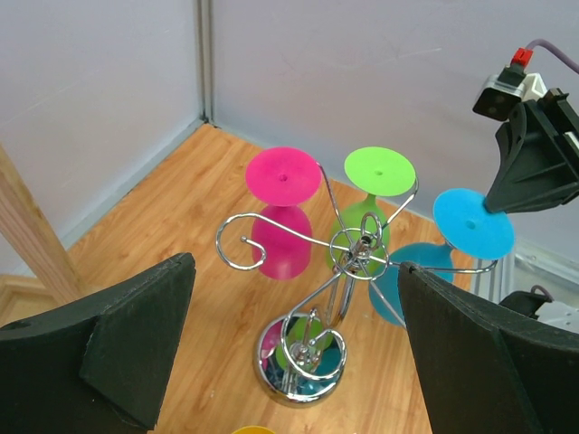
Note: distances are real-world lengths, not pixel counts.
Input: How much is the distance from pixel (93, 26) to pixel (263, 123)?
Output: 0.426m.
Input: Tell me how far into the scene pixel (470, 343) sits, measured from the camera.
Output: 0.087m.
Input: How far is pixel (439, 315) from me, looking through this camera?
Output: 0.106m.
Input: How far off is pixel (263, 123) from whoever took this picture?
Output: 0.887m.
